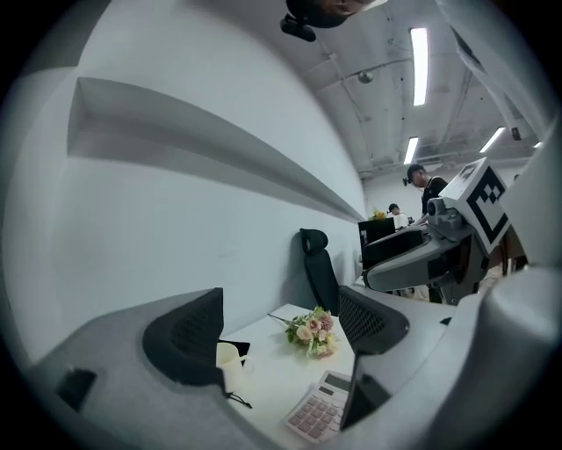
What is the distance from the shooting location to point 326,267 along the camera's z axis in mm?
914

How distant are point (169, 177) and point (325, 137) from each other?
1464 mm

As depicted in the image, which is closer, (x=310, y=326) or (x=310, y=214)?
(x=310, y=326)

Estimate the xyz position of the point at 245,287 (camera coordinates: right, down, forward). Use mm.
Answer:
(-150, 271, 518)

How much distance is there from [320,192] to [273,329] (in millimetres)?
1056

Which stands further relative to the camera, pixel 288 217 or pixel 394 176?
pixel 394 176

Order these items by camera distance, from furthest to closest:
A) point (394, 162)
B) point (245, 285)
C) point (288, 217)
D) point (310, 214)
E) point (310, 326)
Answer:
point (394, 162) → point (310, 214) → point (288, 217) → point (245, 285) → point (310, 326)

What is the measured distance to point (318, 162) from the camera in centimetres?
92.2

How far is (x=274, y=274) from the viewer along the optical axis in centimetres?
66.4

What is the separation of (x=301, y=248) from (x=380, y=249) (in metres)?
0.729

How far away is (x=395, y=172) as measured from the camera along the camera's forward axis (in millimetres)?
3467

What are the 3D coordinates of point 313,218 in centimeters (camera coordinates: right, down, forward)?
(28.0, -4.6, 111.2)

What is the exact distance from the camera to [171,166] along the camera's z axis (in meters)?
0.349

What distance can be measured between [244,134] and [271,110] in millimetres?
284

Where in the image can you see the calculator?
(318, 410)

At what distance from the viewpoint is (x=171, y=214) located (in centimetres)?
34.7

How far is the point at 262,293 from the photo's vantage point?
580mm

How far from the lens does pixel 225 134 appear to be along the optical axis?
41.4 cm
